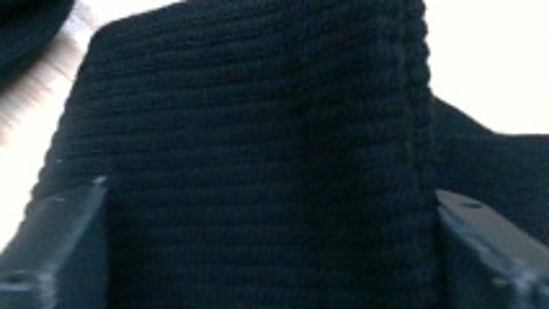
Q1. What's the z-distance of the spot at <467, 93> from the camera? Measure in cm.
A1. About 13.8 cm from the camera.

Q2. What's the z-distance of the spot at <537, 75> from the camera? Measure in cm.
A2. About 14.3 cm from the camera.

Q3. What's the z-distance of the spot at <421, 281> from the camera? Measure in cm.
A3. About 8.1 cm from the camera.

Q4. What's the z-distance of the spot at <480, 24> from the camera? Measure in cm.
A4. About 14.9 cm from the camera.

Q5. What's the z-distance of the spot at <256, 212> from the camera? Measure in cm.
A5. About 9.0 cm from the camera.

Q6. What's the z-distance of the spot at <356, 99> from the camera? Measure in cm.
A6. About 8.8 cm from the camera.

